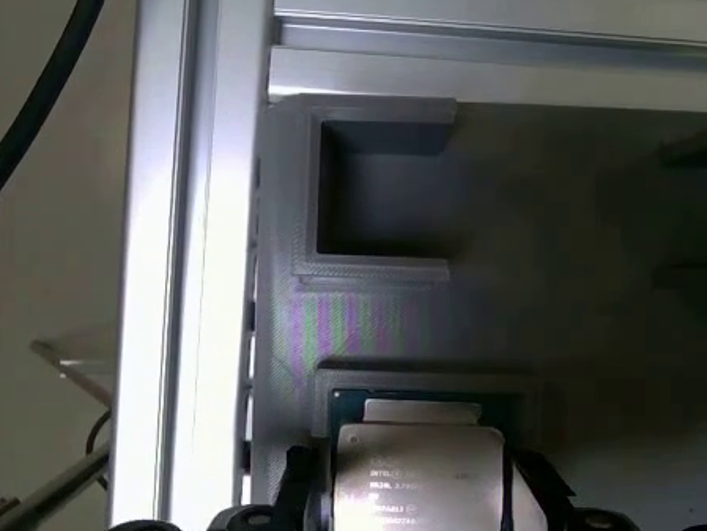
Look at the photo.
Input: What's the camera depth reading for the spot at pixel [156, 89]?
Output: approx. 17.7 centimetres
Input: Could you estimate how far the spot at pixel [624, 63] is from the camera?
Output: approx. 17.0 centimetres
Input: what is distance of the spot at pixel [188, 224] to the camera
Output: approx. 17.9 centimetres
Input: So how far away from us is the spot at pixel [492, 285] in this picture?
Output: approx. 16.6 centimetres
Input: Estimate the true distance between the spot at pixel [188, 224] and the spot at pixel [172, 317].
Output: approx. 2.7 centimetres
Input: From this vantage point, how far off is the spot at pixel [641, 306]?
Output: approx. 16.4 centimetres
